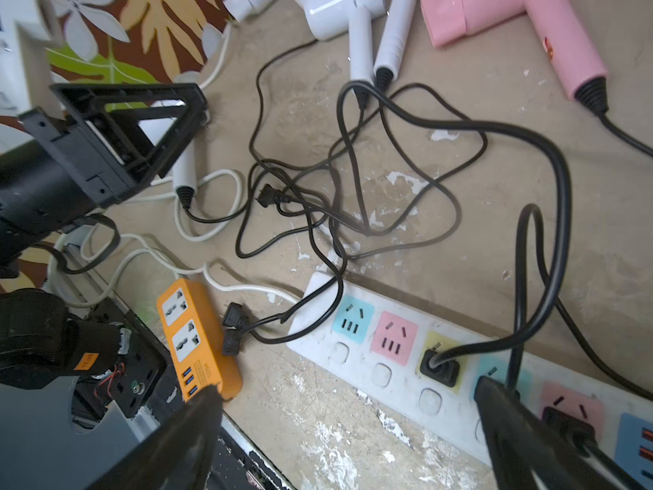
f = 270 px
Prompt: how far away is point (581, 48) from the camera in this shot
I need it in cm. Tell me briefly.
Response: Looking through the camera, point (581, 48) is about 24.4 cm away.

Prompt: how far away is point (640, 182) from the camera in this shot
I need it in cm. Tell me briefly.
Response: Looking through the camera, point (640, 182) is about 21.7 cm away.

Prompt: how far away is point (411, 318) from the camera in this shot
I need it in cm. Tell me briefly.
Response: Looking through the camera, point (411, 318) is about 23.5 cm away.

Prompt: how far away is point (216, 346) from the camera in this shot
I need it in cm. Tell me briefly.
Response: Looking through the camera, point (216, 346) is about 32.8 cm away.

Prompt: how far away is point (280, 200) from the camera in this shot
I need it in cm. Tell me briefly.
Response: Looking through the camera, point (280, 200) is about 36.4 cm away.

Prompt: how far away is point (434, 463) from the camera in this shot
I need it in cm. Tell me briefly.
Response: Looking through the camera, point (434, 463) is about 21.9 cm away.

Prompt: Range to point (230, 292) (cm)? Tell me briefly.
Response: The camera is separated from point (230, 292) by 37.5 cm.

